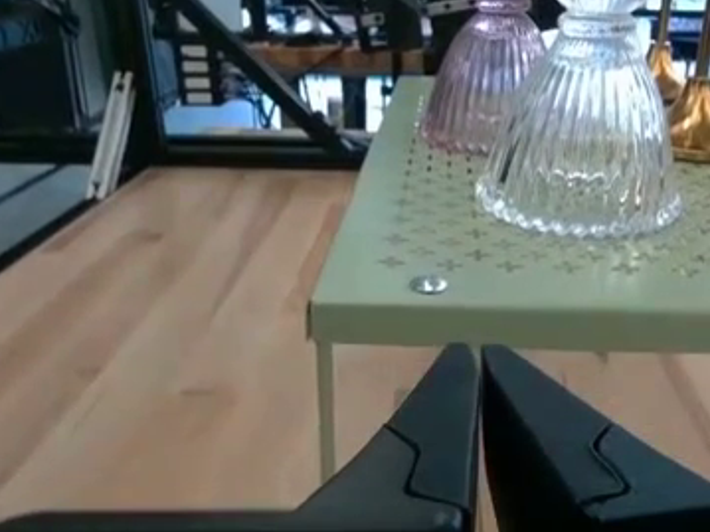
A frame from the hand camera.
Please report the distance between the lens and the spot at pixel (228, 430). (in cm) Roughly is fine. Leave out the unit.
36
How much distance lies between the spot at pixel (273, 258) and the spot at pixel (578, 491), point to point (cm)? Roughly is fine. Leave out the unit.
50
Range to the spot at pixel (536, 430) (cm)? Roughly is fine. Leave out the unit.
7
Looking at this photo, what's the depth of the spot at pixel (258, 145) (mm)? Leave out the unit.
808
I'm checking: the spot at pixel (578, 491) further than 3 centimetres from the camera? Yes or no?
Yes
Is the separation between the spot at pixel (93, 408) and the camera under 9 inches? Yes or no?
No
